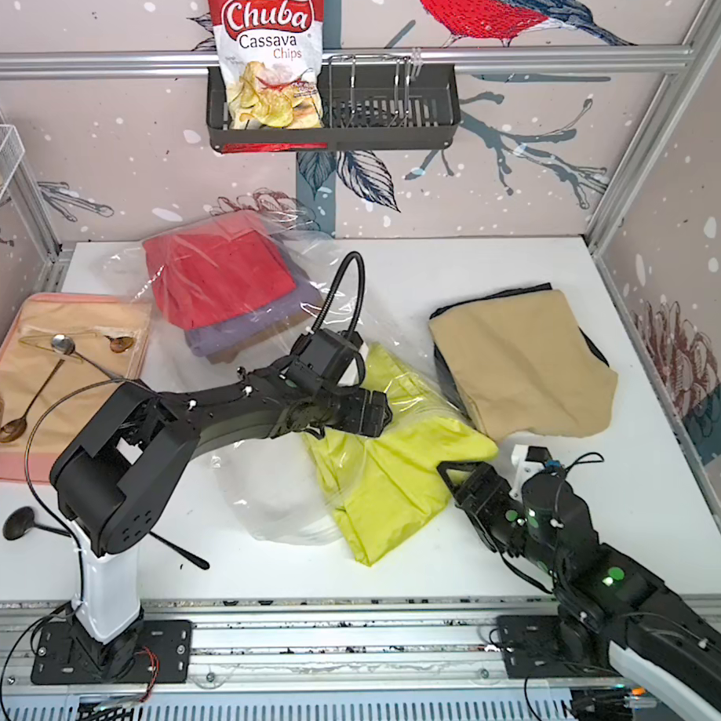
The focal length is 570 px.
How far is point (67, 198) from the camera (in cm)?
119.7
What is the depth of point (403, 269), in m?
1.235
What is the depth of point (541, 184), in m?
1.197
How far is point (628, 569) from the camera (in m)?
0.627
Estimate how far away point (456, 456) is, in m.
0.841
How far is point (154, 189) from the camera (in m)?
1.160
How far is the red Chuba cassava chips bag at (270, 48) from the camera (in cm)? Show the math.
Physical size: about 16.2 cm
Endpoints: (216, 48), (323, 48)
Apparent size = 323 - 216 = 107 px
Depth = focal length * physical size / apparent size = 570 * 16.2 / 107 = 86.3 cm
